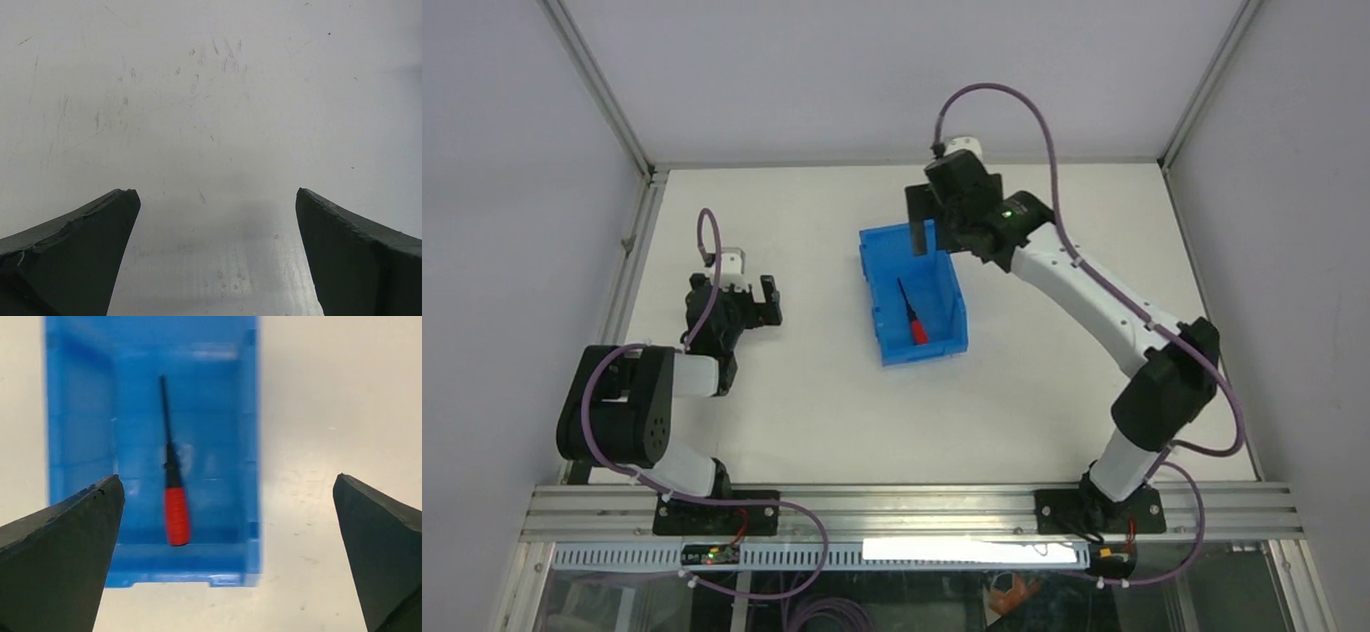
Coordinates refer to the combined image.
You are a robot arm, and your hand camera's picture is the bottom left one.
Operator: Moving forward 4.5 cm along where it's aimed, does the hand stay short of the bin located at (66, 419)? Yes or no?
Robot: Yes.
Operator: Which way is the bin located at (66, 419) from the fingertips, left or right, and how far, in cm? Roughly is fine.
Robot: 12 cm to the left.
